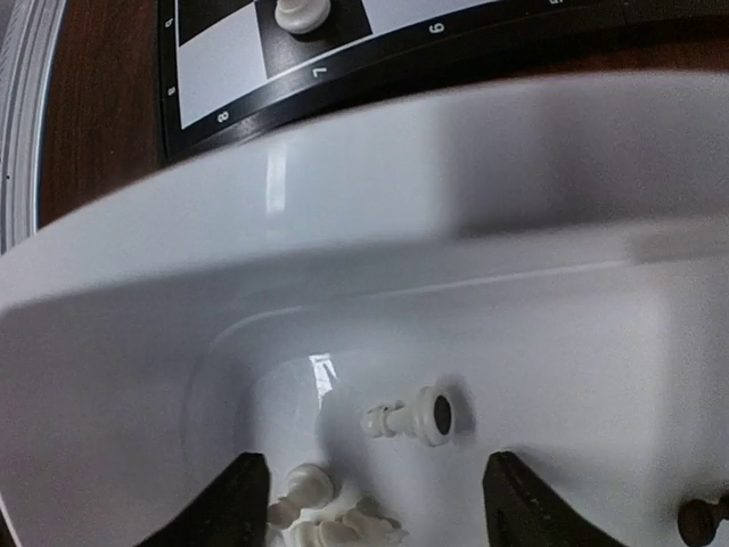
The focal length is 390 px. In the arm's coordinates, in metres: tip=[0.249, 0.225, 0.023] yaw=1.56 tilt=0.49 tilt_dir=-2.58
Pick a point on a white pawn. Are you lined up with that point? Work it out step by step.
White pawn: pixel (426, 418)
Spot straight below the gripper: (387, 459)
Gap right in the image: about 0.012 m
Gap up in the image: about 0.017 m
Image right, in the arm's axes = (cos(yaw), sin(yaw)) = (cos(1.56), sin(1.56)) = (0.011, 1.000)
Image up, in the arm's axes = (-sin(yaw), cos(yaw)) = (-1.000, 0.011)
Move = gap right * image right + gap up * image up = 0.012 * (0.011, 1.000) + 0.017 * (-1.000, 0.011) = (-0.017, 0.012) m
Target = tip + move = (0.249, 0.225) + (-0.017, 0.012) = (0.232, 0.237) m
Length of the move = sqrt((-0.017)^2 + 0.012^2) = 0.021 m
Lined up (within 0.02 m)? 0.021 >= 0.02, so no
